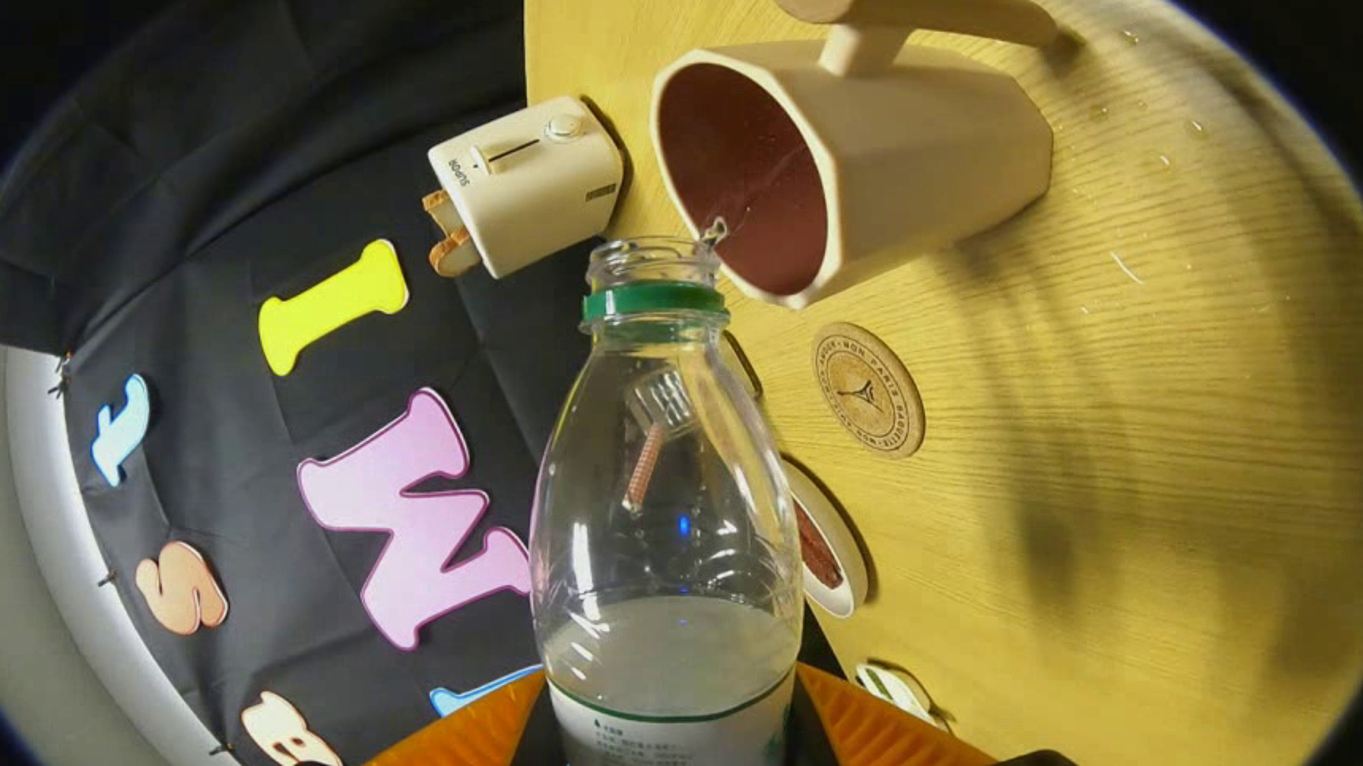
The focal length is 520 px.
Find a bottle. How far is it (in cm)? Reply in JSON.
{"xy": [664, 552], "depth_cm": 9.9}
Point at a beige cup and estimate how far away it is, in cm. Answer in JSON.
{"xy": [854, 143], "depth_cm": 8.6}
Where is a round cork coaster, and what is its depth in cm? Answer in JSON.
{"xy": [862, 373], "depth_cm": 30.9}
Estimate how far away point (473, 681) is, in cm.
67.2
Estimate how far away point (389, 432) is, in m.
0.67
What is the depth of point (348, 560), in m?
0.66
